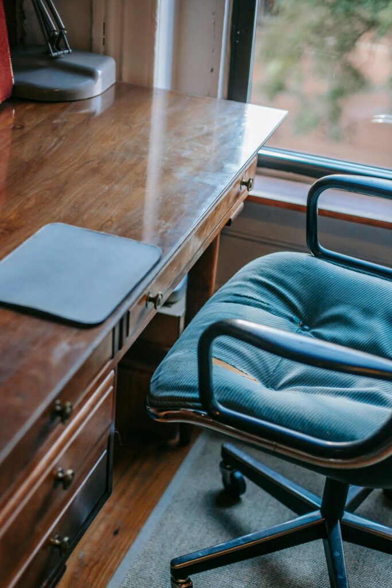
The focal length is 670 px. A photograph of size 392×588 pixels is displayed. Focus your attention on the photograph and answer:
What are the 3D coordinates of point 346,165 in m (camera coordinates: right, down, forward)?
(0.46, -0.39, 2.03)

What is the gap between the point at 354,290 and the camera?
4.47ft

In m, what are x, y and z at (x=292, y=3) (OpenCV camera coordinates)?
(0.27, -0.82, 1.88)

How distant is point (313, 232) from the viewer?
143cm

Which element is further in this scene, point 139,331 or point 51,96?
point 51,96

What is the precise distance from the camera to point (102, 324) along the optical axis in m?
0.86

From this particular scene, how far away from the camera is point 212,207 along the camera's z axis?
46.6 inches

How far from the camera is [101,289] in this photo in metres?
0.92

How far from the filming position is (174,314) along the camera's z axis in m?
1.67

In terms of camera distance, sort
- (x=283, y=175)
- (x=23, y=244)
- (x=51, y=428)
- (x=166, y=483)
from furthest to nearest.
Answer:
(x=283, y=175) > (x=166, y=483) > (x=23, y=244) > (x=51, y=428)

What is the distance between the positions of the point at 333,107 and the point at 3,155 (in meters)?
1.09

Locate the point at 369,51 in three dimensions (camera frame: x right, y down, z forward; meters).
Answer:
(0.49, -0.68, 1.87)

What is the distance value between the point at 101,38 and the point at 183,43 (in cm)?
25

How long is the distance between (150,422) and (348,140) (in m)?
1.02

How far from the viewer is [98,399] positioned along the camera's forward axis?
38.9 inches

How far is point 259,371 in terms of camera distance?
3.94 ft

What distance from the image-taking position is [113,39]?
176 cm

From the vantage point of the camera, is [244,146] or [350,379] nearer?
[350,379]

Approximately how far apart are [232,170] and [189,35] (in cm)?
76

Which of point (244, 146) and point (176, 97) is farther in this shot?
point (176, 97)

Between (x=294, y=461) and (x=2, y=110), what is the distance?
994 millimetres

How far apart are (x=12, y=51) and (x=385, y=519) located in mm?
1485

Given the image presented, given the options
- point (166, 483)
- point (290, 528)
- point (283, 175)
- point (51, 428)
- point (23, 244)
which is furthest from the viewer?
point (283, 175)
